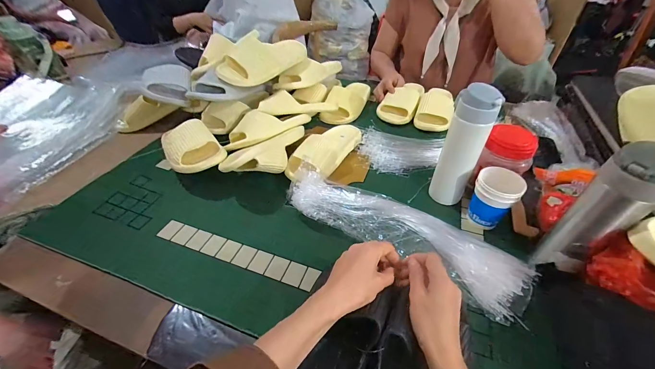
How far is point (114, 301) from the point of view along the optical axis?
0.440 metres

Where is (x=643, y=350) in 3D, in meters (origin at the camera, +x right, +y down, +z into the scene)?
(0.351, 0.185, 0.315)

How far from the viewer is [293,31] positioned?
1.321 metres

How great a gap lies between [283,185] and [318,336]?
372 millimetres

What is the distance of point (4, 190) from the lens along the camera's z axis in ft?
1.911

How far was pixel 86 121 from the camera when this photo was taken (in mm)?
785

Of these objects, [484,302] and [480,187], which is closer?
[484,302]

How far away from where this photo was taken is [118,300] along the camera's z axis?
44.3cm

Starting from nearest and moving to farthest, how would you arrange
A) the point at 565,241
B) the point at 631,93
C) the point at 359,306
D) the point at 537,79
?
the point at 359,306, the point at 565,241, the point at 631,93, the point at 537,79

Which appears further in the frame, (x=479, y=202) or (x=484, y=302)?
(x=479, y=202)

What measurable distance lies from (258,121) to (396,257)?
474 millimetres

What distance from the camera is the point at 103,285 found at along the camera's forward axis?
0.452 m

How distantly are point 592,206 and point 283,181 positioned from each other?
51.9cm

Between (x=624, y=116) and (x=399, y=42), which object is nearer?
(x=624, y=116)

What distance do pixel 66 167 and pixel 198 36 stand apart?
992 millimetres

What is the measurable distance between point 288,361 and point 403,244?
0.278 metres

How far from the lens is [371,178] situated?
0.647 meters

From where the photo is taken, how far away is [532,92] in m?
1.215

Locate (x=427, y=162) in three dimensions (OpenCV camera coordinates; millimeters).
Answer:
(237, -53, 671)

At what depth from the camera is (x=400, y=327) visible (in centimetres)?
36.1

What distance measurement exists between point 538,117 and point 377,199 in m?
0.621

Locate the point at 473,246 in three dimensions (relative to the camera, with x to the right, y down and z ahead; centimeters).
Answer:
(23.8, 10.0, 46.1)

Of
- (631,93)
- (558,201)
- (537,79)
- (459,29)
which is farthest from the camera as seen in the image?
(537,79)
